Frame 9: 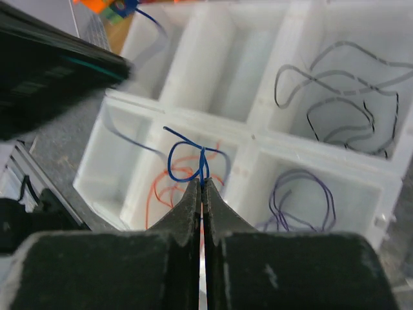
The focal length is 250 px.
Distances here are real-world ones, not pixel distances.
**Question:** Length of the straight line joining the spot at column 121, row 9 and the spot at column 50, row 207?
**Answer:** 41.0 cm.

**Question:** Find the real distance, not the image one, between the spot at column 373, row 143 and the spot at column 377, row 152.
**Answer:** 1.0 cm.

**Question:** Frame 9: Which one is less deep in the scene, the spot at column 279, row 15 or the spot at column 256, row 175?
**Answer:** The spot at column 256, row 175.

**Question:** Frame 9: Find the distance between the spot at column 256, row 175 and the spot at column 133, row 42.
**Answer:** 27.0 cm.

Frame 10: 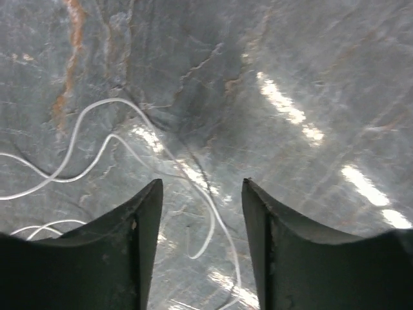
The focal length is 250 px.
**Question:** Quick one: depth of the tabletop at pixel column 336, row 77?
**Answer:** 14.4 cm.

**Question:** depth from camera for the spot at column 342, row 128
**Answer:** 15.7 cm.

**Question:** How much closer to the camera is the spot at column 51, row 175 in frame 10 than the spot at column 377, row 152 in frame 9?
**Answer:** 6.9 cm.

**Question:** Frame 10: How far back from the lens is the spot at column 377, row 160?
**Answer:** 16.5 cm.

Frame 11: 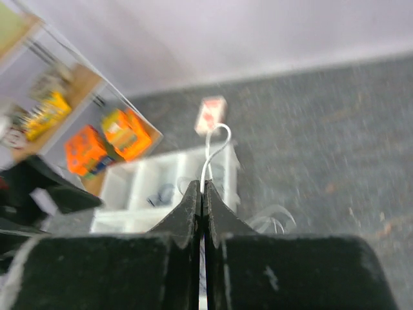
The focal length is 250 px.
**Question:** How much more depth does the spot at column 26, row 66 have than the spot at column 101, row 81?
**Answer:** 19.4 cm.

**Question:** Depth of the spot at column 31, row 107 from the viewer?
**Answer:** 63.0 cm.

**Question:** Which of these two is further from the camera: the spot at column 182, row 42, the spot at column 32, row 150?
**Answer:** The spot at column 182, row 42.

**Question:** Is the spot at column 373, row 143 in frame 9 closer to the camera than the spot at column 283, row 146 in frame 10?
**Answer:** No.

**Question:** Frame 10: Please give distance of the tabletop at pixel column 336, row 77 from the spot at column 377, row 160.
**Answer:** 6.5 cm.

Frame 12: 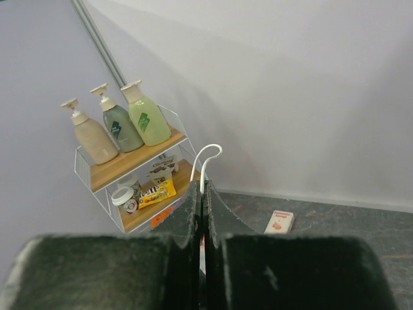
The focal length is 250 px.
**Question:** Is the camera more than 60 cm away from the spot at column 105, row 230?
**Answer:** Yes.

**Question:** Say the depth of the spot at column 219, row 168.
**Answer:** 107.3 cm.

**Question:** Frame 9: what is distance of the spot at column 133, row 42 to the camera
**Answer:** 36.6 cm.

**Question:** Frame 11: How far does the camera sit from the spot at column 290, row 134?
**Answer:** 59.8 cm.

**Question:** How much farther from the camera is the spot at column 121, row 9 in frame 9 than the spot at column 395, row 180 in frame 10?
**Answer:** 29.1 cm.

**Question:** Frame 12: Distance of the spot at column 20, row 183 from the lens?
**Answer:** 76.6 cm.

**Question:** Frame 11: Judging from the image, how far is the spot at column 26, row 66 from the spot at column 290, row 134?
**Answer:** 82.6 cm.

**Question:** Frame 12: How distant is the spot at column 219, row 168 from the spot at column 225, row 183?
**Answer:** 7.7 cm.

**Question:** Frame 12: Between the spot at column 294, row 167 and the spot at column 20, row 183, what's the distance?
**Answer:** 88.4 cm.

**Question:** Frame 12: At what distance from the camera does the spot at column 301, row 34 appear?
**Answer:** 61.5 cm.

